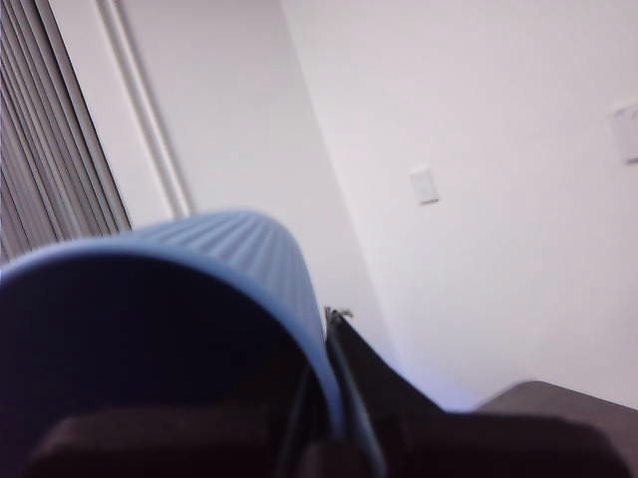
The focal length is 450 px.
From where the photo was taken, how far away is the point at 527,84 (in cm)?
82.8

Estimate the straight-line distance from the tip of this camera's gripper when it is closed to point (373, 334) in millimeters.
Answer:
1433

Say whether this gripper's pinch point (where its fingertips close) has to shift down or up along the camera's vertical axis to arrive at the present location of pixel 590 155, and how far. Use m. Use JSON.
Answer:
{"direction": "up", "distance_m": 0.170}

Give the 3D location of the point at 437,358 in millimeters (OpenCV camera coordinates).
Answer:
(335, 368, 1371)

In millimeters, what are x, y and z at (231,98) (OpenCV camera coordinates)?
(-279, -409, 1319)

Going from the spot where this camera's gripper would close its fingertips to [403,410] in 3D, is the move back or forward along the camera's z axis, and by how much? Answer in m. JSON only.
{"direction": "back", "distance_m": 0.043}

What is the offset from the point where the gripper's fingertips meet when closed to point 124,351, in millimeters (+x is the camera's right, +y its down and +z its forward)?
(-68, 8, 25)

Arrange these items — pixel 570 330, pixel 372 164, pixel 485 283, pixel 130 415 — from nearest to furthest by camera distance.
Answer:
pixel 130 415 → pixel 570 330 → pixel 485 283 → pixel 372 164

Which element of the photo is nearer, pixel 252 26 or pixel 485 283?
pixel 485 283

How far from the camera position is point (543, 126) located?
0.832 m

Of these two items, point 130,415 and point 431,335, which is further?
point 431,335

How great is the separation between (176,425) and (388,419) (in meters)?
0.030

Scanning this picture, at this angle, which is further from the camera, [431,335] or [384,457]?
[431,335]

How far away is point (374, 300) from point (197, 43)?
95.1 cm

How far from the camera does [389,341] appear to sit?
153.3 centimetres

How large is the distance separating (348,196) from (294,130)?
26.9 cm

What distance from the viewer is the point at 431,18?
955 millimetres

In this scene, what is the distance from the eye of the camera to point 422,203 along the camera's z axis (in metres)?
1.178

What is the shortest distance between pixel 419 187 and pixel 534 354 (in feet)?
1.590

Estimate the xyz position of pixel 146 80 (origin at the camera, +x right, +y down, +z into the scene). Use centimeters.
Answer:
(-50.2, -43.7, 125.3)

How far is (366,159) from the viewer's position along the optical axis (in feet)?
4.275

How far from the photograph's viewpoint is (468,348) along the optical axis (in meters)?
1.245

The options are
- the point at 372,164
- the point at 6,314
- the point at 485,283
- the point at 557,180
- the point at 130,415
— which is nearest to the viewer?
the point at 130,415

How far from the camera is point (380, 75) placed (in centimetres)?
112.9

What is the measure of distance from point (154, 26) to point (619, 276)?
1271 millimetres

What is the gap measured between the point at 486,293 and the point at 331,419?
1.100 meters

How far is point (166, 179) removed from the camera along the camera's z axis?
4.201 ft
